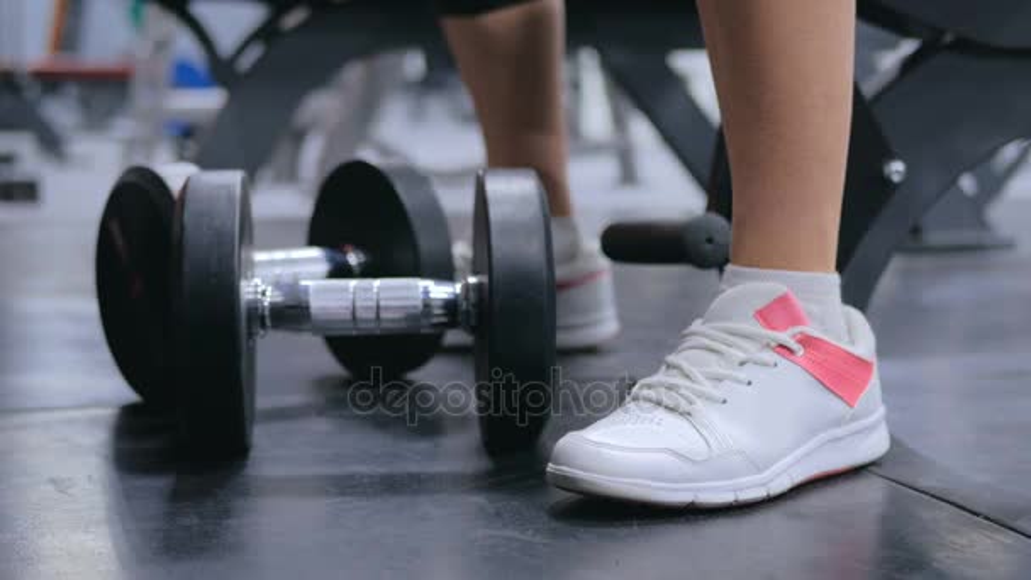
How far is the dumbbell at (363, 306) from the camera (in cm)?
243.1
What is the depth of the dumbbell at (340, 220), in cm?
265.4
